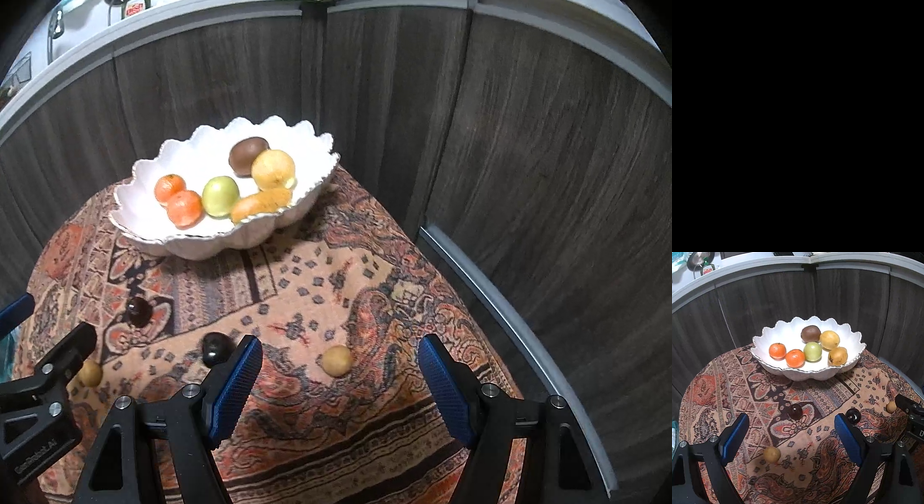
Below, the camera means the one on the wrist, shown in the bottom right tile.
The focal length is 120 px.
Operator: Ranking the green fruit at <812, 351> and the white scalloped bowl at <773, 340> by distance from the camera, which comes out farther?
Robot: The white scalloped bowl.
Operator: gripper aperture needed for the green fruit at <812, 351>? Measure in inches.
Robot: Approximately 1.7 in.
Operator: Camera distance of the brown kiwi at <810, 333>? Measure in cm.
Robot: Approximately 33.1 cm.
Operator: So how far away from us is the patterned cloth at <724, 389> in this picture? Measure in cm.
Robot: Approximately 27.5 cm.
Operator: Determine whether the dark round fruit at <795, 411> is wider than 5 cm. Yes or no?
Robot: No.
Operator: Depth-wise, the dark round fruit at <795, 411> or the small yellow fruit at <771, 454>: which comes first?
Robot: The small yellow fruit.
